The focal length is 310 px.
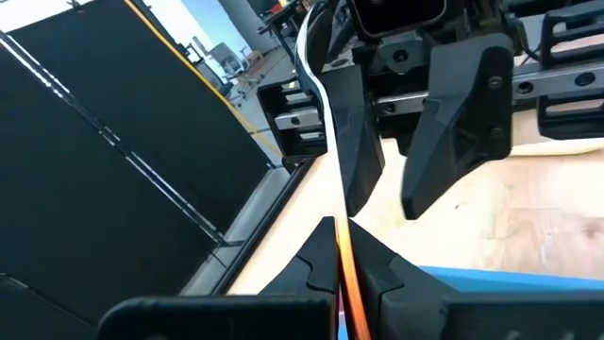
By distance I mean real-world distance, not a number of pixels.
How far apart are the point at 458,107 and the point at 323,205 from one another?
0.433 metres

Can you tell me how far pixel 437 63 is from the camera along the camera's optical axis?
13.7cm

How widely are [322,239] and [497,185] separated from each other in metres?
0.372

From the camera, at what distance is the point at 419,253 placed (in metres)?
0.367

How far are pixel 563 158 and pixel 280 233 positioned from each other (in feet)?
1.389

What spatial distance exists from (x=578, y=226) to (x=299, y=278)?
0.349 meters

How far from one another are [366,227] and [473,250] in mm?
151

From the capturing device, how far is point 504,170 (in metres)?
0.385

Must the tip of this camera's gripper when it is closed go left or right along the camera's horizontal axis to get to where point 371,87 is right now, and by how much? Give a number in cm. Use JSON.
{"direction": "right", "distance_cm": 2.7}

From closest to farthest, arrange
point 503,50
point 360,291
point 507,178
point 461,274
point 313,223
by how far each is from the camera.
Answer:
point 360,291 → point 503,50 → point 461,274 → point 507,178 → point 313,223

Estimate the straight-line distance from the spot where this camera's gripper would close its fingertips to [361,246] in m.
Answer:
0.029

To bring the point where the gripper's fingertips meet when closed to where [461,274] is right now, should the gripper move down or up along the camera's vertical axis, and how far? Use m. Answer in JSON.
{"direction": "down", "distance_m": 0.079}

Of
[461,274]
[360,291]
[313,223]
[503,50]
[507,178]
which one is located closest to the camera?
[360,291]

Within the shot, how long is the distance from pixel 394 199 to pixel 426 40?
1.099 feet

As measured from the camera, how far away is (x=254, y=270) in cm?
52.3

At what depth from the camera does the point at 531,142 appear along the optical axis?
0.391 metres

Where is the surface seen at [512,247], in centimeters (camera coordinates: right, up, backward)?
(21.4, -7.6, -31.0)

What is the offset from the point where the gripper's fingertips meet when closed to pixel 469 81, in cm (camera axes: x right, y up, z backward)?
(5.9, 5.7, -1.7)

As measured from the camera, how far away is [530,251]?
0.298 meters

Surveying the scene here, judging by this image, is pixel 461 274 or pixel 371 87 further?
pixel 461 274

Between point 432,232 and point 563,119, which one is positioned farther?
point 432,232

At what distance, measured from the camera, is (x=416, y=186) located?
4.65 inches

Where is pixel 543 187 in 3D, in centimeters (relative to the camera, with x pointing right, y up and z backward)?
(26.8, -1.6, -33.9)

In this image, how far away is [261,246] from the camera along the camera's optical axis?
1.848 feet

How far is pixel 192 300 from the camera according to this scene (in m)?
0.036

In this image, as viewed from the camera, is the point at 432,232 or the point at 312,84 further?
the point at 432,232

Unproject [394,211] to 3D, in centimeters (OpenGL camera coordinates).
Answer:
(13.0, -5.5, -44.3)
